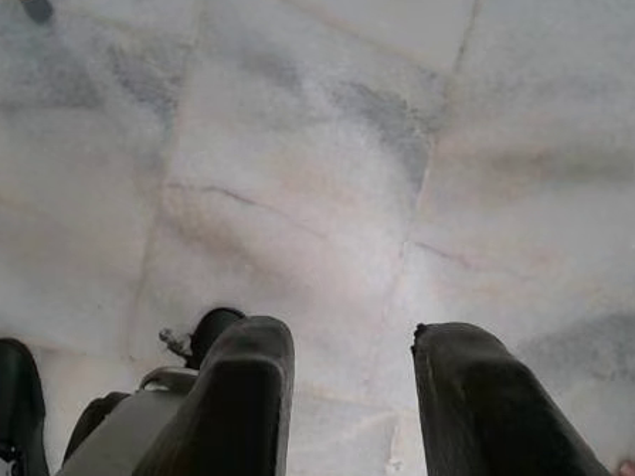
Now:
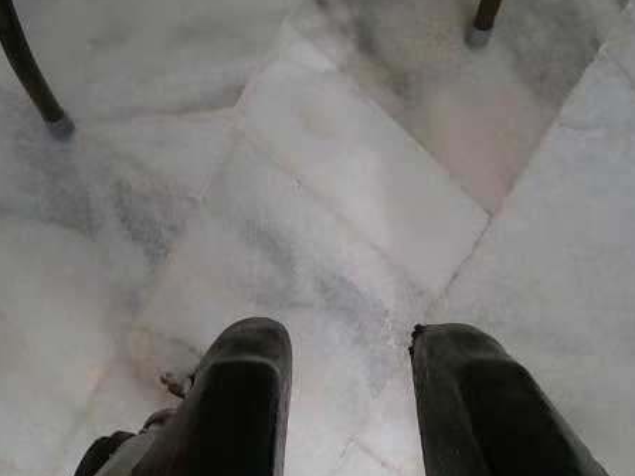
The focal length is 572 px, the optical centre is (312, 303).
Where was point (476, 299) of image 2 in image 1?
[489, 67]
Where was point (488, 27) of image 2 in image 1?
out of view
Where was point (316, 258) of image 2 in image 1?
[320, 69]
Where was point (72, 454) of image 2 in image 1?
[141, 327]
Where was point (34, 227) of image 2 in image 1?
[43, 116]
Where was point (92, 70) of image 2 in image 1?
out of view
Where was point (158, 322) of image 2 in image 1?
[185, 174]
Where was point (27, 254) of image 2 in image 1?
[43, 144]
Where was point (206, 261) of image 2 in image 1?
[215, 101]
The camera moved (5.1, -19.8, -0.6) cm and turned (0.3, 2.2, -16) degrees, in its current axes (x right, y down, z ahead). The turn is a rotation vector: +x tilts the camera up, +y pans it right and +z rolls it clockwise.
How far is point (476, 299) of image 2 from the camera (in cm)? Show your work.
Same point in image 1: (489, 67)
Lens distortion: small
Corrected for the turn = (489, 67) rotated by (-0.3, -2.2, 16) degrees = (522, 127)
Shift in y = 127 − 299 = -172 px
Pixels from centre = 127 − 303 = -176 px
Depth = (focal length × move down − pixels from centre × move ahead) ÷ shift = (572 × (-19.8) − (-176) × (-0.6)) ÷ (-172) = (-11325.6 − 105.6) ÷ (-172) = -11431.2 ÷ (-172) = 66.5 cm
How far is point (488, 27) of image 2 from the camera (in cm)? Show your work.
Same point in image 1: out of view, so can't triangulate
Depth ≈ 62.3 cm
